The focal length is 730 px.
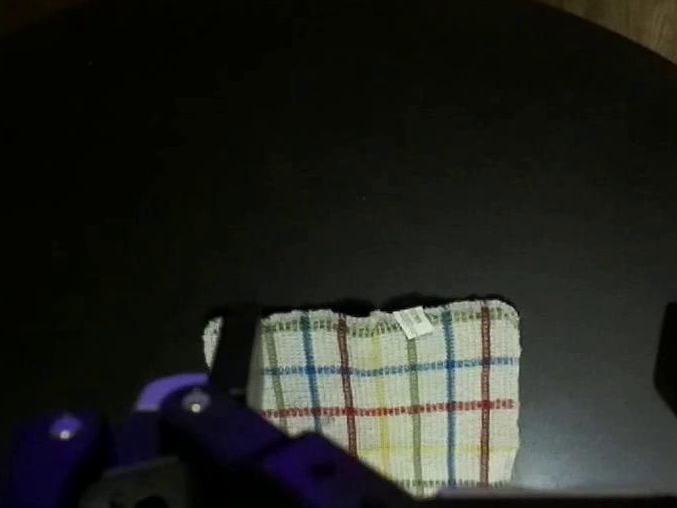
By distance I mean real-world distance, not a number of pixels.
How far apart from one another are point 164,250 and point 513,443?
0.339 m

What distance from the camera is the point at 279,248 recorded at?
0.559 meters

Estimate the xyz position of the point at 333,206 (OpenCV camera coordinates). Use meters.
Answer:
(-0.004, -0.035, 0.544)

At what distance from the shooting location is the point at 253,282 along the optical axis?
57.1 cm

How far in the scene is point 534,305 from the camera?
577 mm

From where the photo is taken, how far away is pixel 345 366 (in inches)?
23.66

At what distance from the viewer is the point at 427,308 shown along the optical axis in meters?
0.576

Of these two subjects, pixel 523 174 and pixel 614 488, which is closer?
pixel 523 174

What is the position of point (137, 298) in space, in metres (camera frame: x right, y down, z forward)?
(-0.159, 0.035, 0.578)

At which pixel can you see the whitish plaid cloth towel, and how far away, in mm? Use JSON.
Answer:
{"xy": [397, 386], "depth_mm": 610}

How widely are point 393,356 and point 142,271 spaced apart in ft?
0.692

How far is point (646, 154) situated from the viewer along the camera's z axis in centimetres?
52.3

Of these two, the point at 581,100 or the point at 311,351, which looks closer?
the point at 581,100

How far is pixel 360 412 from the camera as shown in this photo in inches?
24.48

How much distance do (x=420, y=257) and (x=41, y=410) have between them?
0.351 m

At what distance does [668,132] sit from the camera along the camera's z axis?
0.516 m

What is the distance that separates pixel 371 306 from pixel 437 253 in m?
0.068

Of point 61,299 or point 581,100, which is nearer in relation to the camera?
point 581,100
